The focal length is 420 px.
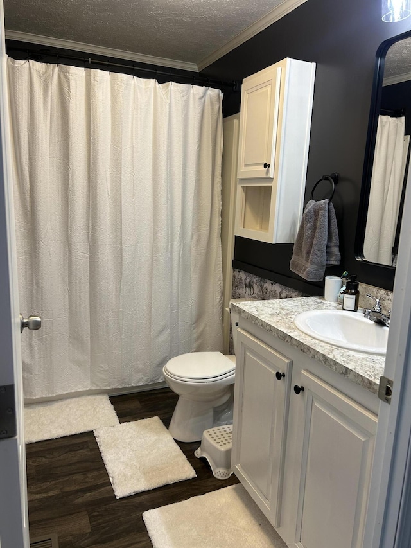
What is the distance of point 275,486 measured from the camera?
64.1 inches

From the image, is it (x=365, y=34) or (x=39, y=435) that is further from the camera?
(x=39, y=435)

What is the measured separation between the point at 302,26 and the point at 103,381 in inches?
97.3

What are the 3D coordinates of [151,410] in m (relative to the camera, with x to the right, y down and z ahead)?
(-0.35, 0.90, 2.76)

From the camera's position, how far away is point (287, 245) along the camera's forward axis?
95.6 inches

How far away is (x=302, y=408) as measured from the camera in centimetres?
147

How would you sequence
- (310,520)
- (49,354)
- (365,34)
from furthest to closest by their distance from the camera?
(49,354), (365,34), (310,520)

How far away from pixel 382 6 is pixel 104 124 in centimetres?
166

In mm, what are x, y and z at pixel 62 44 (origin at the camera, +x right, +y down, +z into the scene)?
(-972, -1559, 2863)

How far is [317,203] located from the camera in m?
2.00

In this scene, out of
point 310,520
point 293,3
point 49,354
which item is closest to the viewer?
point 310,520

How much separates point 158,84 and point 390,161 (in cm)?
165

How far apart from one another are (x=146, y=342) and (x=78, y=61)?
2036mm

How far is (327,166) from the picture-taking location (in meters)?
2.06

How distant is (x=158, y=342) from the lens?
9.89ft

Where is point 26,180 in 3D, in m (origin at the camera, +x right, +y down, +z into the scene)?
(-1.07, -0.56, 2.53)

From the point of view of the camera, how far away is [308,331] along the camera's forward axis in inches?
60.0

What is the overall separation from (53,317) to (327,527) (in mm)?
2000

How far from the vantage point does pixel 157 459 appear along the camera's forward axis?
224cm

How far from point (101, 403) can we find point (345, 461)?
1.94 metres

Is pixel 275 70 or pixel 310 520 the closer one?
pixel 310 520

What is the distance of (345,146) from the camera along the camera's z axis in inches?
76.6

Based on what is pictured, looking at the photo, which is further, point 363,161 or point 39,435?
point 39,435
